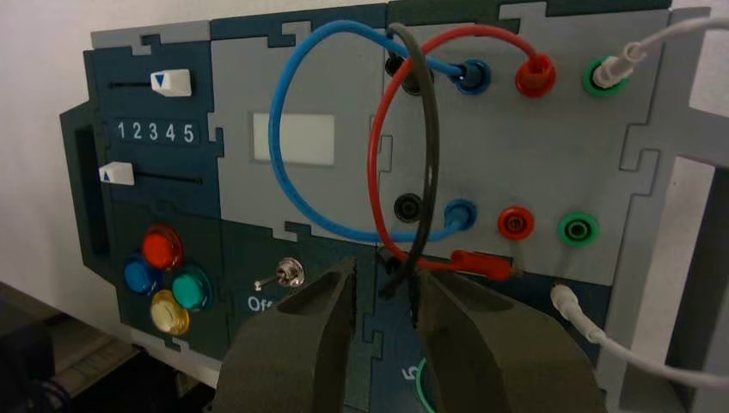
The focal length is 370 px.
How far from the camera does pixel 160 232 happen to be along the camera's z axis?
0.762 ft

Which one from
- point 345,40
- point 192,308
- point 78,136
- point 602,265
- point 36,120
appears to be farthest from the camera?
point 36,120

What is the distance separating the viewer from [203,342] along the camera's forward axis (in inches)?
9.60

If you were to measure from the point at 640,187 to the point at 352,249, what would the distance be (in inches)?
4.75

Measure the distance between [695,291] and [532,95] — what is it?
10.3 cm

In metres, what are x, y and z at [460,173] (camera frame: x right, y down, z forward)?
(0.042, -0.014, 0.155)

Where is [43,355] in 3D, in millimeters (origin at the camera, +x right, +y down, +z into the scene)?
(-296, 138, 338)

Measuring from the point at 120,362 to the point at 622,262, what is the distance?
75.17 inches

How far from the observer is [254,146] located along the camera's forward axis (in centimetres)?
19.5

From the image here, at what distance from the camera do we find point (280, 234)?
0.655ft

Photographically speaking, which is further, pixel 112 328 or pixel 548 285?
pixel 112 328

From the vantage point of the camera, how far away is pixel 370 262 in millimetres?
181

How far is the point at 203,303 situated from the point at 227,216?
6.2 cm

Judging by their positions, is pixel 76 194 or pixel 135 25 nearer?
pixel 76 194

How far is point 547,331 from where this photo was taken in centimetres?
6.5

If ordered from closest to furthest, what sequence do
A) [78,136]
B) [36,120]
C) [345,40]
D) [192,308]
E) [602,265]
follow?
[602,265]
[345,40]
[192,308]
[78,136]
[36,120]

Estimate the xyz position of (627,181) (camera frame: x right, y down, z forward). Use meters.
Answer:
(0.096, -0.009, 0.132)

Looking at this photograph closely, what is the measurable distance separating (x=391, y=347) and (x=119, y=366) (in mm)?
1770

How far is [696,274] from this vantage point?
0.146 metres

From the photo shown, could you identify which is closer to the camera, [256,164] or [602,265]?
[602,265]

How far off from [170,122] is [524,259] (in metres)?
0.204

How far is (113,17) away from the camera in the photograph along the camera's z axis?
1.103 feet

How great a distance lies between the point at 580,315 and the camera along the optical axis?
4.37 inches
